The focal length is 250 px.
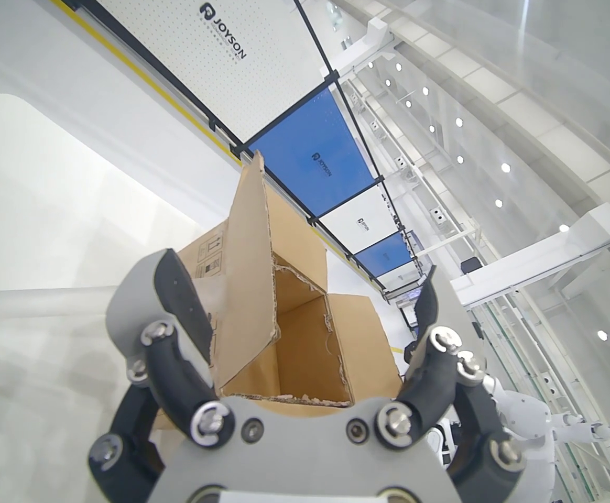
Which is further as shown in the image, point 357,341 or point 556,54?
point 556,54

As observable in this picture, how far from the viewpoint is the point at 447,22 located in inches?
262.46

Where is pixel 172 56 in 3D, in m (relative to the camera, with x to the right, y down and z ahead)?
(-0.951, -1.399, 1.730)

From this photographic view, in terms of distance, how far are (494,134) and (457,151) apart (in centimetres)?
118.6

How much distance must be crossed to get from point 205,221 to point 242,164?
109.7 centimetres

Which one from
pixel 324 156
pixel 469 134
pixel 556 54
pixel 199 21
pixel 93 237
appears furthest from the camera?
pixel 469 134

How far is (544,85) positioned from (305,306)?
8589 millimetres

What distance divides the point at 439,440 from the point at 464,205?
25.396ft

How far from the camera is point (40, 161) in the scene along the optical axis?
32.2 centimetres

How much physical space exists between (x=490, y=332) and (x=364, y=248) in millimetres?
6042

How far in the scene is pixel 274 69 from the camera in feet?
6.407

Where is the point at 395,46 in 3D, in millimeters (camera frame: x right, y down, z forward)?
(2971, -6756, 7960)

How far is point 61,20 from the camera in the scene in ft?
4.018

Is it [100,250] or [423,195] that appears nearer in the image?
[100,250]

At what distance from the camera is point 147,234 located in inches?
16.73

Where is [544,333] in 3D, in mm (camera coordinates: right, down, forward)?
(6894, 2372, 6732)

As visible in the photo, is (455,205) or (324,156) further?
(455,205)

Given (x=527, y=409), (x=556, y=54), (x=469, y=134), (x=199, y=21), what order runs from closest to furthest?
(x=527, y=409), (x=199, y=21), (x=556, y=54), (x=469, y=134)

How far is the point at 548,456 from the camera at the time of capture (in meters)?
0.388

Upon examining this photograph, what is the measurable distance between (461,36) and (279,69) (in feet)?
26.085

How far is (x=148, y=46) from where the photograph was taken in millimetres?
1647

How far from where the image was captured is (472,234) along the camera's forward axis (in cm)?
744.8

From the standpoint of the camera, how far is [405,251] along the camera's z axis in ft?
15.316
